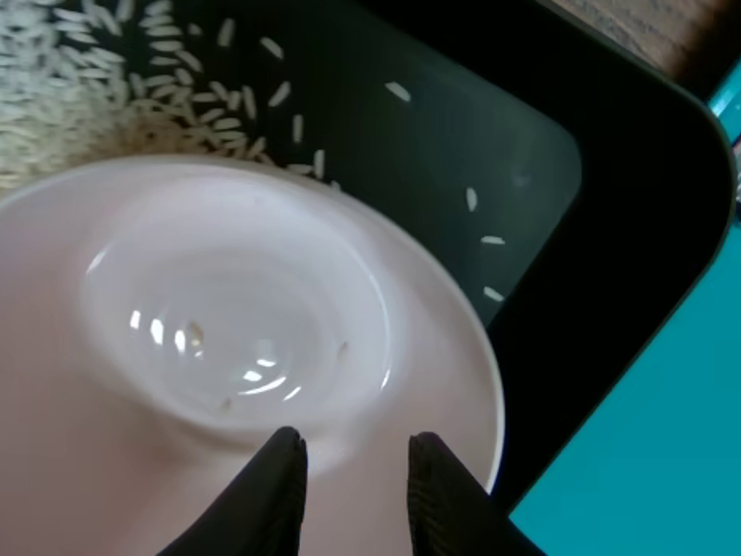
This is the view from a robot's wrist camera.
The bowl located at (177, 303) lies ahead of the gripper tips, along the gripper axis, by 5 cm.
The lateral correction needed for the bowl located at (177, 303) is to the left.
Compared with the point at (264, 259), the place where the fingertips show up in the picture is lower.
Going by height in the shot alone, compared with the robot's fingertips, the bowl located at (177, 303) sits higher.
